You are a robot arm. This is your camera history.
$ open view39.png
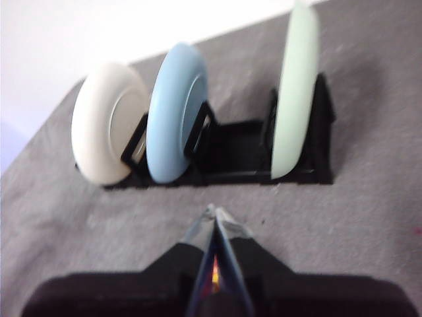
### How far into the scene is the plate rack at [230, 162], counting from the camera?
about 0.455 m

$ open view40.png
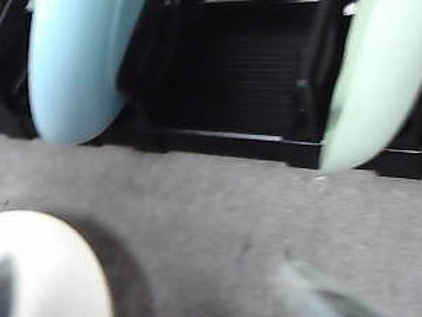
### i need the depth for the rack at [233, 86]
about 0.419 m

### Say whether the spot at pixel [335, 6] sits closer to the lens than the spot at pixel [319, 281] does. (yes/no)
no

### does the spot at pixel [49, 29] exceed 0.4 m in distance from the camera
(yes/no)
no

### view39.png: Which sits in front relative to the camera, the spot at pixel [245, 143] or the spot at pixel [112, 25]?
the spot at pixel [245, 143]

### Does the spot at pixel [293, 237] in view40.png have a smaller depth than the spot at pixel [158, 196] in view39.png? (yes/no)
yes

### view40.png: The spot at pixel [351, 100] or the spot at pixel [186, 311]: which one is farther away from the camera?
the spot at pixel [186, 311]

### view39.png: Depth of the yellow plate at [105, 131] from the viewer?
about 0.421 m

